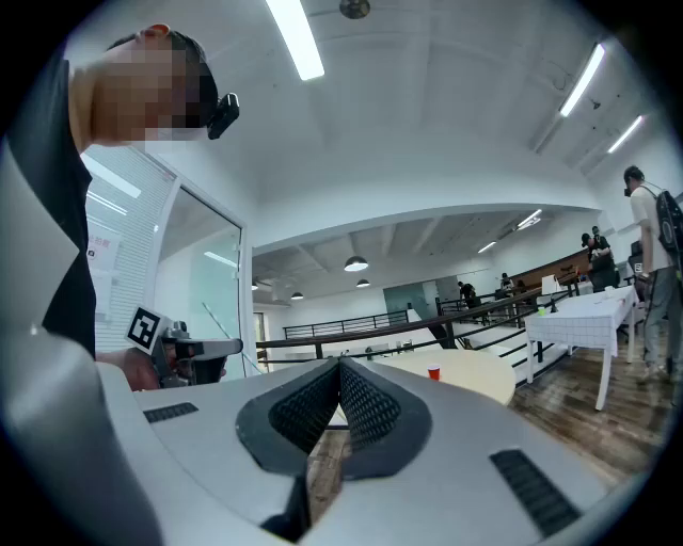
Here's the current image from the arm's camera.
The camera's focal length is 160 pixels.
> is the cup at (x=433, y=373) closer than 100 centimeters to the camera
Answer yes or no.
Yes.
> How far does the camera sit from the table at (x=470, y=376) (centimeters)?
59 centimeters.
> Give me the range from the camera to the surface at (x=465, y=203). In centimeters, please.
153 centimeters.
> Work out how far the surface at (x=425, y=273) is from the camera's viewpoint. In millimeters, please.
6648 millimeters.
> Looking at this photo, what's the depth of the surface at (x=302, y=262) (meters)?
5.66 meters.
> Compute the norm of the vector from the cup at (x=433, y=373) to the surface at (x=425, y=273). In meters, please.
6.83 meters.
